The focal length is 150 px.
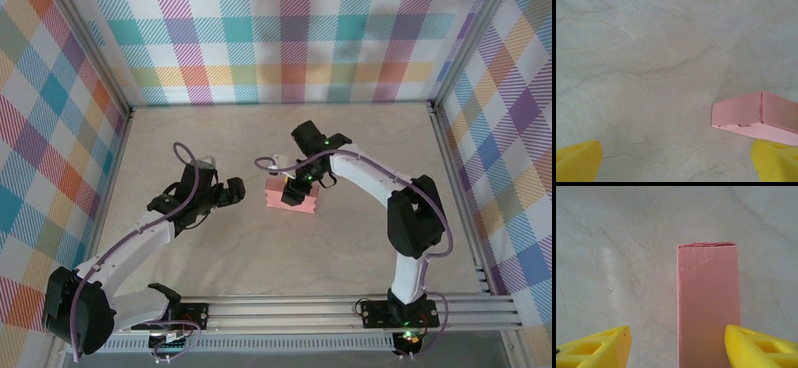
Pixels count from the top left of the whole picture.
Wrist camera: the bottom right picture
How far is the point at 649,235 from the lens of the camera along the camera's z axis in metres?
0.21

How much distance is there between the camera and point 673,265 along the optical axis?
0.679 ft

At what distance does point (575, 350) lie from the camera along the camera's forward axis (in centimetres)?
6.8

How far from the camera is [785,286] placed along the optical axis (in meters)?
0.19

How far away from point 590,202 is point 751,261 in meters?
0.25

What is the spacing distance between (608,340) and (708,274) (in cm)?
6.8

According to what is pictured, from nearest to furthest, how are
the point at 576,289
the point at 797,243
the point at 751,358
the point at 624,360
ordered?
1. the point at 751,358
2. the point at 624,360
3. the point at 797,243
4. the point at 576,289

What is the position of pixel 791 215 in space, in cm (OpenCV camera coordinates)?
(15.5, -8.2, 19.7)

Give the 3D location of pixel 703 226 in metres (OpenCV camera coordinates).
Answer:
(0.040, -0.072, 0.207)

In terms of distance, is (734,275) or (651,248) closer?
(734,275)

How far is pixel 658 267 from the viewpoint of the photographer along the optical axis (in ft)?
0.69

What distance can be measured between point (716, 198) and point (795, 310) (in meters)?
0.18

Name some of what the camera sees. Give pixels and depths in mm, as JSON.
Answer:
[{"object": "box", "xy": [709, 299], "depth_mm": 95}]

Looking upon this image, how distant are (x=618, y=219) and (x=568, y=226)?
81 millimetres

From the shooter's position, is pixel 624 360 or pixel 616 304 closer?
pixel 624 360

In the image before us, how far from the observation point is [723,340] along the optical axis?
0.09m

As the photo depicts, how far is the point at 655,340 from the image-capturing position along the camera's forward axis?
7.91 inches

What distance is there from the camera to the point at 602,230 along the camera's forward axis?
0.22 metres
